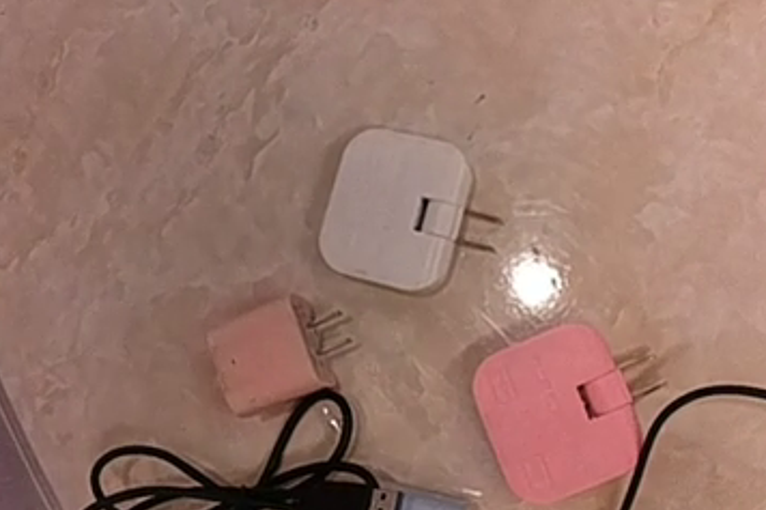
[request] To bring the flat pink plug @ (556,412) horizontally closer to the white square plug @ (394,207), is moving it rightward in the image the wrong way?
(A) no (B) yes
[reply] B
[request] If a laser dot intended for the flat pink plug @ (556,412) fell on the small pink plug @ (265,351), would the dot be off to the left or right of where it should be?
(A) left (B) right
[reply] A
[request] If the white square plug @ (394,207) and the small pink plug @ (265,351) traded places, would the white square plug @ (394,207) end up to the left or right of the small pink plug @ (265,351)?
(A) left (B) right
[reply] A
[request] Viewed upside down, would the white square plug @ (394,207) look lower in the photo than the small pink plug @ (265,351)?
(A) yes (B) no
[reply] A
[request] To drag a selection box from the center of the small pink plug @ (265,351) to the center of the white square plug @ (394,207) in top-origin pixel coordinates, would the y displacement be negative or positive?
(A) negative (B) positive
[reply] A
